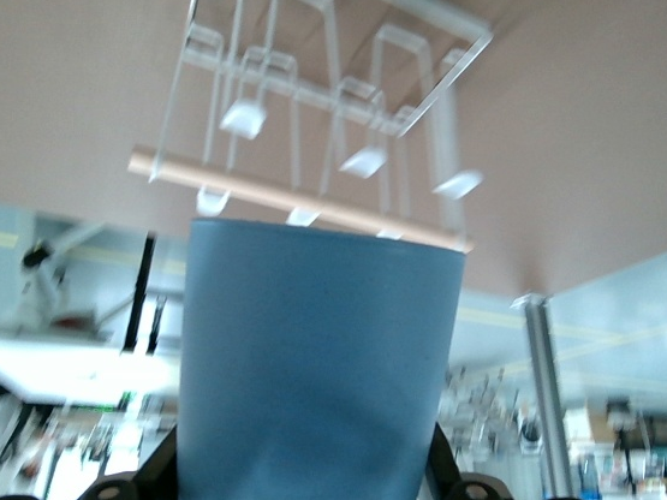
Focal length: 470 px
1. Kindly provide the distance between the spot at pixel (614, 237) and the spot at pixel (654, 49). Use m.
about 0.387 m
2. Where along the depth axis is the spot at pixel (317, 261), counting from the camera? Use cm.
about 10.5 cm
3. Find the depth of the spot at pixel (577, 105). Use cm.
about 45.9 cm
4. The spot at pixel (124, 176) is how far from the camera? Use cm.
about 58.9 cm
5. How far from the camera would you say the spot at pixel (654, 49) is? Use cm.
about 39.7 cm
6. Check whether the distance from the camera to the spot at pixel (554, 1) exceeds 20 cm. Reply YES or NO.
YES
